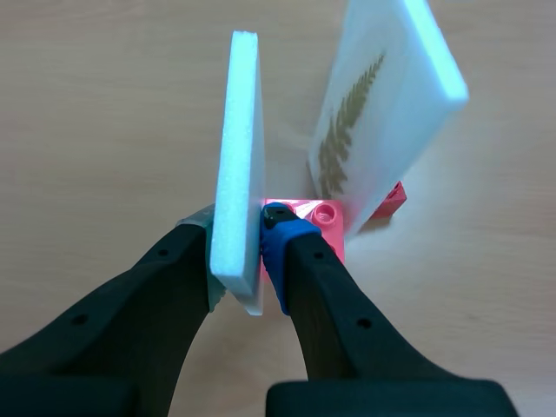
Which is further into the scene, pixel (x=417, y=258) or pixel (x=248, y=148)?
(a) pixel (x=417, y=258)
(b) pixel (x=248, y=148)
(a)
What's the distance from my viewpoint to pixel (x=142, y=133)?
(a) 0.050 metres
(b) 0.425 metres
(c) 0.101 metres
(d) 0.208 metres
(d)
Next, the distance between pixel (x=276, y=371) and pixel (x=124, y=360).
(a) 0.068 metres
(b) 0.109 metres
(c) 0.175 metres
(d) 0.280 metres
(b)
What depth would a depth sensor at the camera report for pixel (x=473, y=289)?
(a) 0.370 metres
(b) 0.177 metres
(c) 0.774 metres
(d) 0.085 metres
(b)
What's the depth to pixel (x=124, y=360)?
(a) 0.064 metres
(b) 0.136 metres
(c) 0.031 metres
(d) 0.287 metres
(a)
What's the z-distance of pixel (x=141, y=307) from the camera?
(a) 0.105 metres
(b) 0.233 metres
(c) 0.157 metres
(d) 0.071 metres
(d)
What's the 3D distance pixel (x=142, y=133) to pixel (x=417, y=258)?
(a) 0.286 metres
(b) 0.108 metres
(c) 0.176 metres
(c)
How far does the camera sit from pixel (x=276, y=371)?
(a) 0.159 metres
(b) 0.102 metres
(a)
